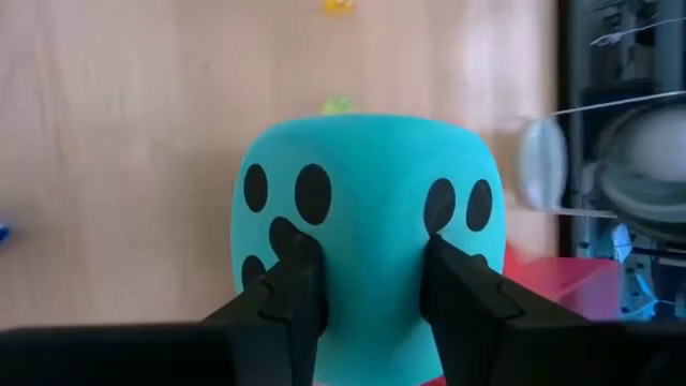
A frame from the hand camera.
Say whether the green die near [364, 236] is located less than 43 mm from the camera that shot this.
no
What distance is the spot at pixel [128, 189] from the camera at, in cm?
It's about 15.7 cm away.
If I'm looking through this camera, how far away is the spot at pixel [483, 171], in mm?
About 116 mm.
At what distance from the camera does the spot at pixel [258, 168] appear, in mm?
The camera is 117 mm from the spot at pixel [258, 168].
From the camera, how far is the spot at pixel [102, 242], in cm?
15.1 cm.
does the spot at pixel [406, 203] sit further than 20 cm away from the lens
no
